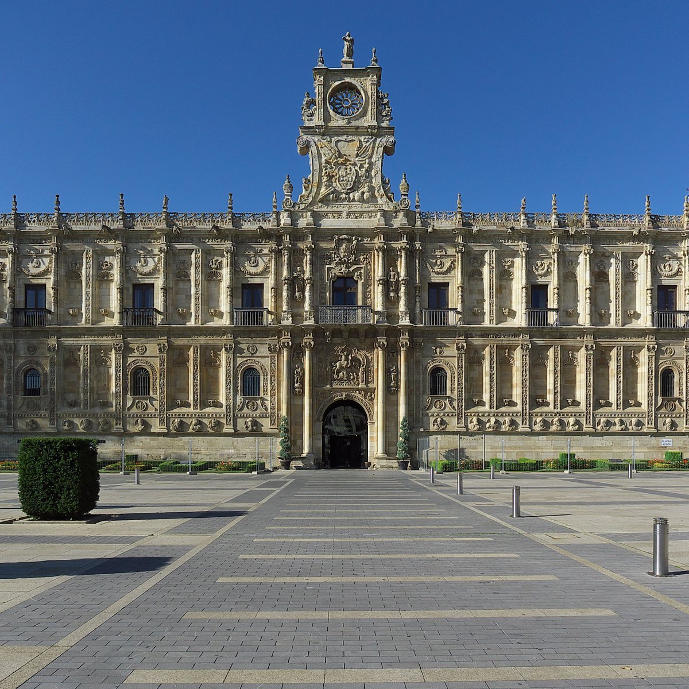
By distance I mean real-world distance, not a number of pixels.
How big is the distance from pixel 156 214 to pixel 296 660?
44.3 m

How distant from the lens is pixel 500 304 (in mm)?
48406

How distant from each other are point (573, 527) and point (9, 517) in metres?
15.6

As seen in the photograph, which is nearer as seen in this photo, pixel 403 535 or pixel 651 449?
pixel 403 535

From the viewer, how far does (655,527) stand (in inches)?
485

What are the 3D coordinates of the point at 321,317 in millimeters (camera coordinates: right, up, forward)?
(-1557, 1872, 46656)

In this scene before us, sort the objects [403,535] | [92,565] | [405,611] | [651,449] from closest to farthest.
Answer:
1. [405,611]
2. [92,565]
3. [403,535]
4. [651,449]

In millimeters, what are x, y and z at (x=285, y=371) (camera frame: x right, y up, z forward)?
(-4090, -1877, 46781)

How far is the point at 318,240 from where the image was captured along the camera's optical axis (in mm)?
47656

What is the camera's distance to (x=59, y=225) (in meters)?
48.0

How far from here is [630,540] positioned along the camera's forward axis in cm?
1577

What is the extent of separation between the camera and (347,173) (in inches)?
1893

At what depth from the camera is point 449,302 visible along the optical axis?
157 feet

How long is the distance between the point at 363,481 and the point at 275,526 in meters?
17.3

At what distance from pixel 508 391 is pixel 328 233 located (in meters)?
16.9

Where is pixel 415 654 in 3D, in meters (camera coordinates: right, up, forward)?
(0.87, -3.75, 8.23)

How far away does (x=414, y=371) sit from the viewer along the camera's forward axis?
155ft

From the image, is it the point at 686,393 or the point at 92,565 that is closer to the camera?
the point at 92,565

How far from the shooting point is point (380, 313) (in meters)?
46.7

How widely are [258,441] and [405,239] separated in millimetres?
17048

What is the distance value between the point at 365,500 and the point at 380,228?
25.7 m

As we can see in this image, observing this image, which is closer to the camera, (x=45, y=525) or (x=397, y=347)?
(x=45, y=525)

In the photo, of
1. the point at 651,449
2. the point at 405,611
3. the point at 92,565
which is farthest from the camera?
the point at 651,449
